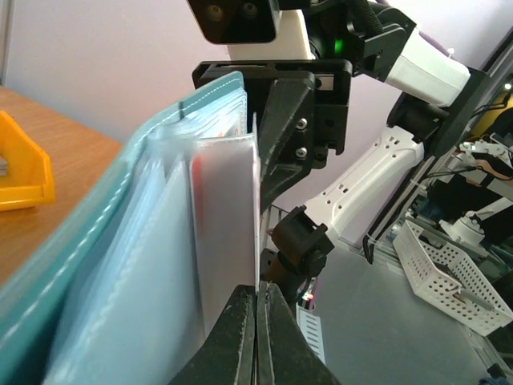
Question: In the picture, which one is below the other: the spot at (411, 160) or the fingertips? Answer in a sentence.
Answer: The fingertips appear below the spot at (411, 160) in the picture.

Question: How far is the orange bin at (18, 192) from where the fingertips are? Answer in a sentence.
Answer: The orange bin is 44.5 centimeters away.

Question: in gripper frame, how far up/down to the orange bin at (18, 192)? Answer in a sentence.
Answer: The gripper should go 11.0 centimeters down.

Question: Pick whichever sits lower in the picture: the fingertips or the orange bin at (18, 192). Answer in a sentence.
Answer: The fingertips are lower in the picture.

